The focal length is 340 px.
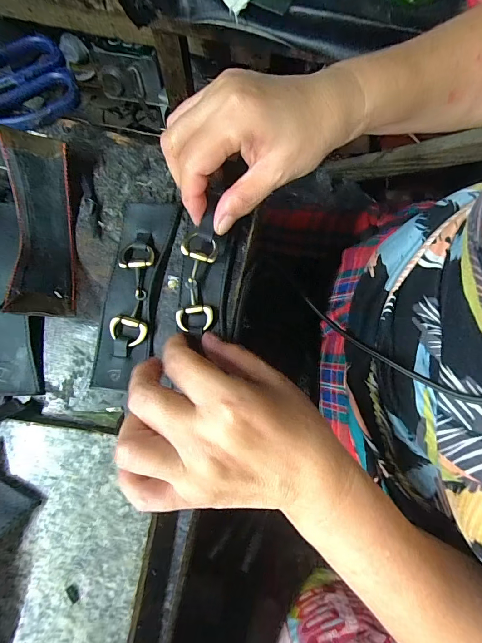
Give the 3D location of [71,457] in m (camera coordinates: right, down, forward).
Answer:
(-0.105, 0.084, 0.221)

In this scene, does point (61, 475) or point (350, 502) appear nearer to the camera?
point (350, 502)

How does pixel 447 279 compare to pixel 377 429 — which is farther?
pixel 377 429

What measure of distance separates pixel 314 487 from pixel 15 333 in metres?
0.220

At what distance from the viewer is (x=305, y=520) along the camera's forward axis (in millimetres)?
197

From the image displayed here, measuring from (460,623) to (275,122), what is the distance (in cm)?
29.6

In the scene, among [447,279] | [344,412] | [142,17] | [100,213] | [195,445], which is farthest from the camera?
[142,17]

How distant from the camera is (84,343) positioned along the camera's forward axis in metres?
0.250

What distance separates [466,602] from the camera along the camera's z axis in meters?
0.196

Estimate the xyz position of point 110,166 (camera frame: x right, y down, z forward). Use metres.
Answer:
(-0.101, -0.121, 0.269)

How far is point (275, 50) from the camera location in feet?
1.547

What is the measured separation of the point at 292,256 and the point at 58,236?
0.292 meters

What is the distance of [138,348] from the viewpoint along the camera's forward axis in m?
0.244

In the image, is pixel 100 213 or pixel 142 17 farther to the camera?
pixel 142 17

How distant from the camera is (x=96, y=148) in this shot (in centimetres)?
27.2

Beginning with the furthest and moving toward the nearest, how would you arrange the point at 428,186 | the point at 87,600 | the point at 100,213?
1. the point at 428,186
2. the point at 100,213
3. the point at 87,600

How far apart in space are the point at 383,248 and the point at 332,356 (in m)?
0.113

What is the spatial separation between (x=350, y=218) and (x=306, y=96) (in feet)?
0.833

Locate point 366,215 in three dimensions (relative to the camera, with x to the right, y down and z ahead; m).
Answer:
(0.157, -0.132, 0.417)

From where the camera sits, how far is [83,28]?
0.708 meters

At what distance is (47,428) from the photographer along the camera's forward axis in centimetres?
22.4

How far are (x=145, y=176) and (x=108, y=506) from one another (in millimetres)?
230

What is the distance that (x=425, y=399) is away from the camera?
241 millimetres
